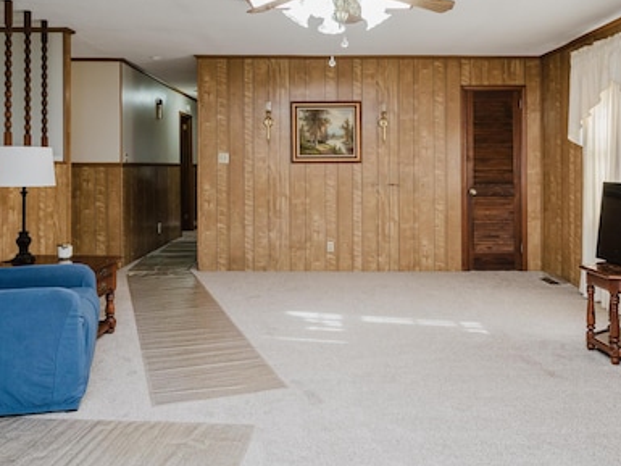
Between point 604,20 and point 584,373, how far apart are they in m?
3.22

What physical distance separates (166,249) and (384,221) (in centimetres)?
352

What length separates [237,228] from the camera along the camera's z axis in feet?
22.8

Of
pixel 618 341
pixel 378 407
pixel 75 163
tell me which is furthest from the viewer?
pixel 75 163

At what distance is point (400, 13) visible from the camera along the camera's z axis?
4906mm

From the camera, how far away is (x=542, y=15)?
4.92m

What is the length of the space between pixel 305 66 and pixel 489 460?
5.27 metres

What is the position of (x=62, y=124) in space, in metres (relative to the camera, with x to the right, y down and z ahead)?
(-2.27, -0.99, 5.57)

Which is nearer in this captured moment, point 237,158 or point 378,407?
point 378,407

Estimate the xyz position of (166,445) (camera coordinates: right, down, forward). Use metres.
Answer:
(-0.60, 0.89, 2.60)

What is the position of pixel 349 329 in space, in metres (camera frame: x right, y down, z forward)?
(0.28, 0.70, 4.43)

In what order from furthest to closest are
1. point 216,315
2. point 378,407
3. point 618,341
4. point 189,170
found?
point 189,170 → point 216,315 → point 618,341 → point 378,407

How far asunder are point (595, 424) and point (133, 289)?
14.7 feet

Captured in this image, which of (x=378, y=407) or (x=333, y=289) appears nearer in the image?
(x=378, y=407)

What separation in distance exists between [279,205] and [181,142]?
4.25 metres

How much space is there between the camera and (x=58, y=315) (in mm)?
2866

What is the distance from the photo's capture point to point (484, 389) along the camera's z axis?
322 cm

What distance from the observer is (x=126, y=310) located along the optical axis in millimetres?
5154

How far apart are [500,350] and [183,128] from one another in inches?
316

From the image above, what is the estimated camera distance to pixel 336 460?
8.06 feet

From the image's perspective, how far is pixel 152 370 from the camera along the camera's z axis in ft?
11.8

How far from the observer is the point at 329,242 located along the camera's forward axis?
696cm

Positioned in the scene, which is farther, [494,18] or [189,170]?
[189,170]
